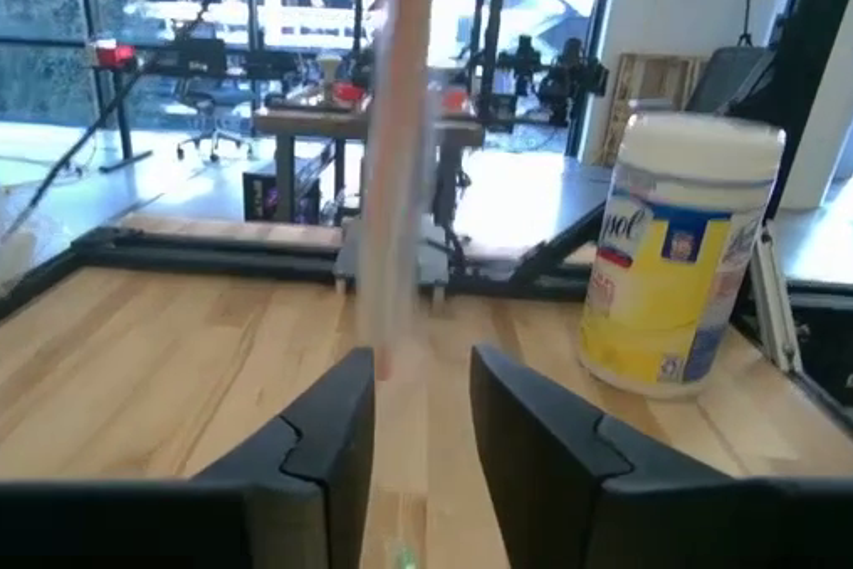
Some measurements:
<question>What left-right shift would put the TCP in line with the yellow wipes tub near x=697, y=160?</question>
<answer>Probably 20.4 cm right.</answer>
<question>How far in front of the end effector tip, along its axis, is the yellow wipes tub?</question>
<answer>Around 27.1 cm to go.</answer>
